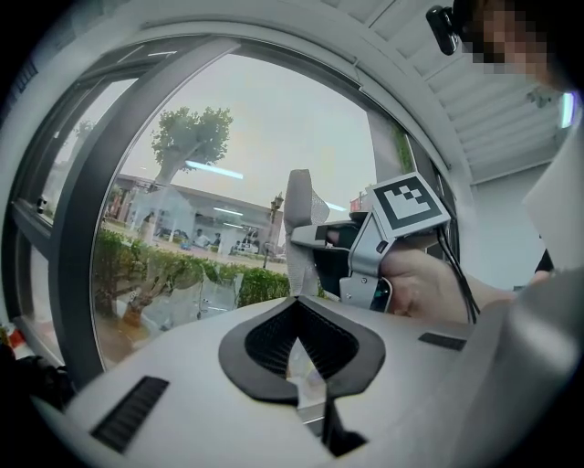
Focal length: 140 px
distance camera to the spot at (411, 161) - 88.6 cm
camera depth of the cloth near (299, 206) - 19.9 cm
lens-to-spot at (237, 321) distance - 9.1 cm
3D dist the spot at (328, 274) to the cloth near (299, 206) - 10.5 cm
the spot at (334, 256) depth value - 16.8 cm
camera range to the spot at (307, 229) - 18.3 cm
